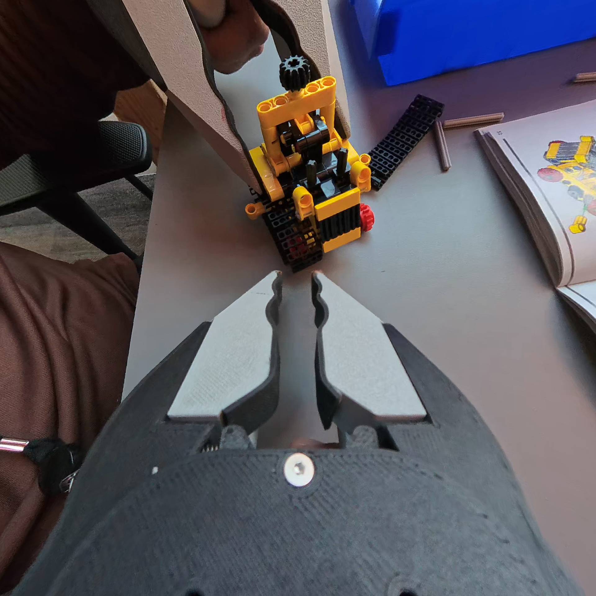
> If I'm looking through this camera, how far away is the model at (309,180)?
Looks like 12.3 centimetres.
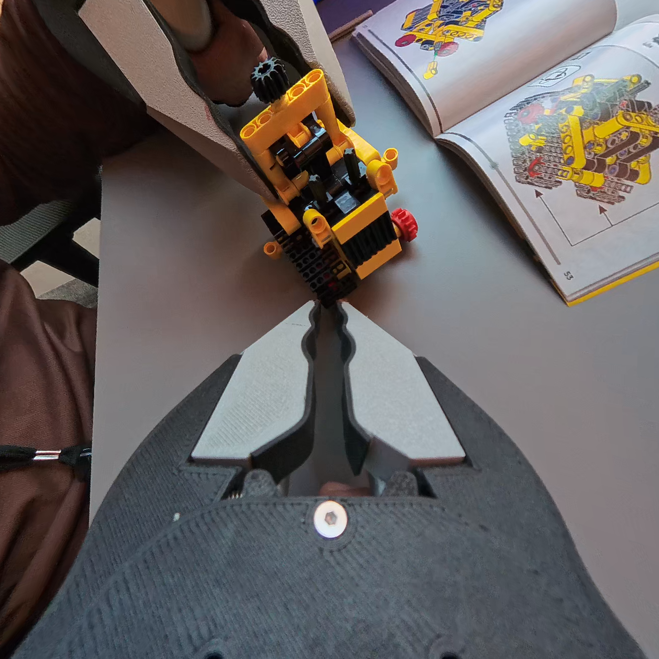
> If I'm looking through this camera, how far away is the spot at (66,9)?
Looks like 11.2 centimetres.
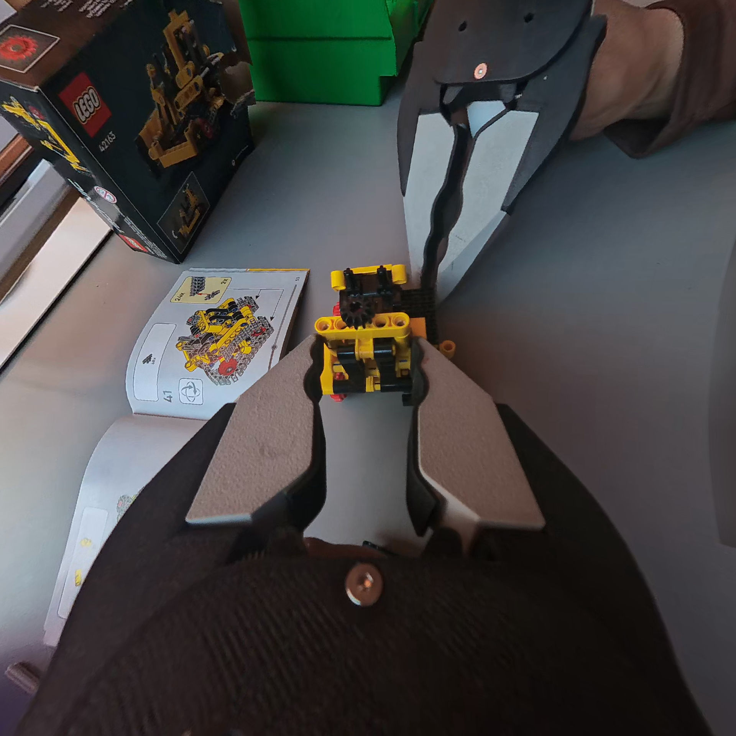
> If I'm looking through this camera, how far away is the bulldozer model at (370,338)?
Looks like 13.5 centimetres.
